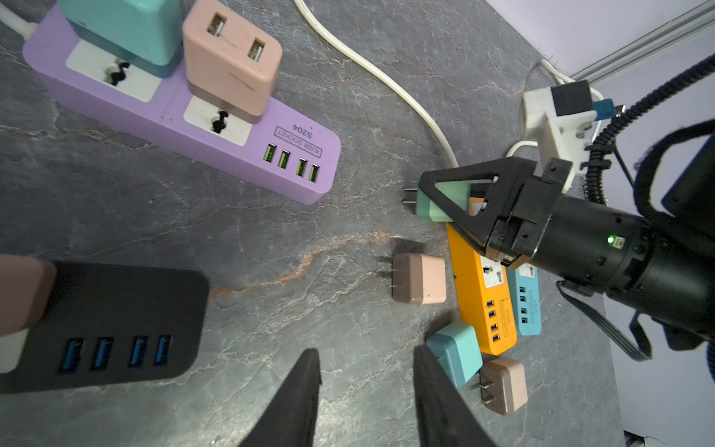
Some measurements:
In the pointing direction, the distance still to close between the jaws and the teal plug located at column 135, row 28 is 7.6 centimetres.
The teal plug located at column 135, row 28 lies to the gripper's left.
